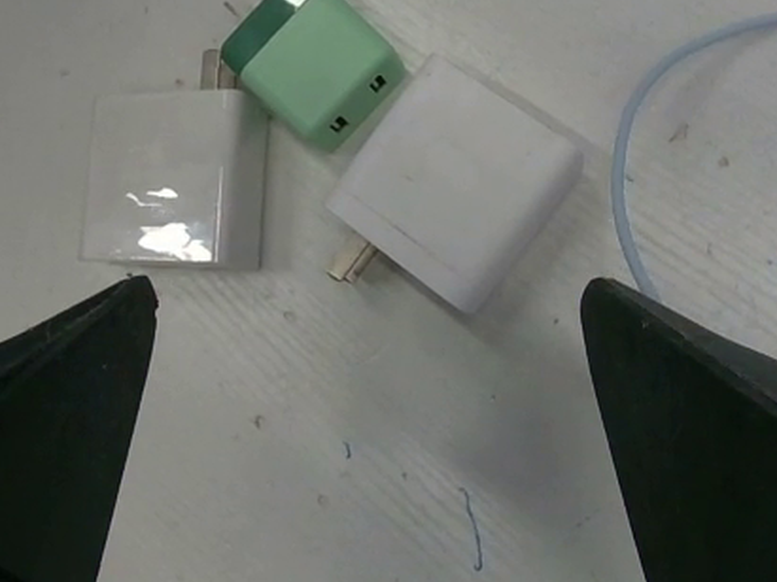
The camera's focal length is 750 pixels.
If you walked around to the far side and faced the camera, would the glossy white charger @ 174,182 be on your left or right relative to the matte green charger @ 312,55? right
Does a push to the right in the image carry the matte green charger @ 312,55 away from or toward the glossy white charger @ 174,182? away from
